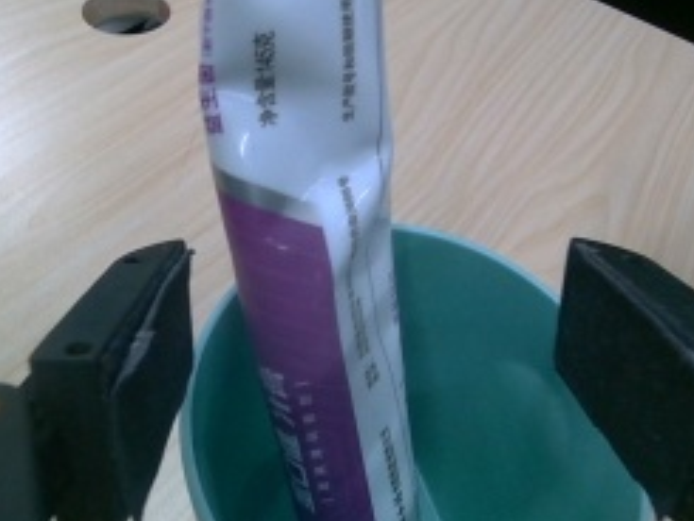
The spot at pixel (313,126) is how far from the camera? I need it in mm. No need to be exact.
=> 104mm
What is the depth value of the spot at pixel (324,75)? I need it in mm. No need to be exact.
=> 100mm
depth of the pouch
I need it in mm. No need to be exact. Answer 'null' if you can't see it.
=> 103mm
